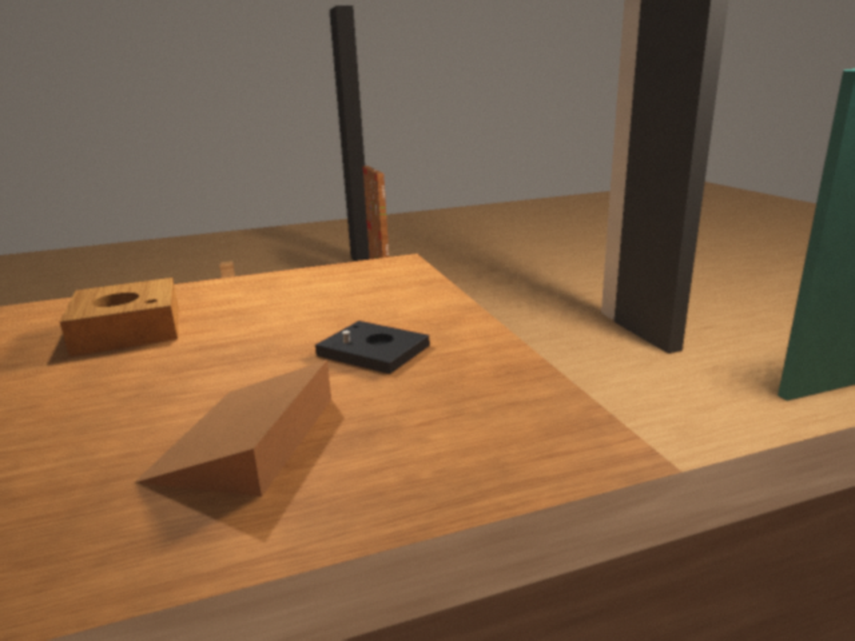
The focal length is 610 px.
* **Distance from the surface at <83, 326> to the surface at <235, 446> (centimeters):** 36.0
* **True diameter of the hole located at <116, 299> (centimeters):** 5.4
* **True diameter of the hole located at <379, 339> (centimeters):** 3.2
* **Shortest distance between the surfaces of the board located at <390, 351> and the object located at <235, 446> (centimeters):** 7.0
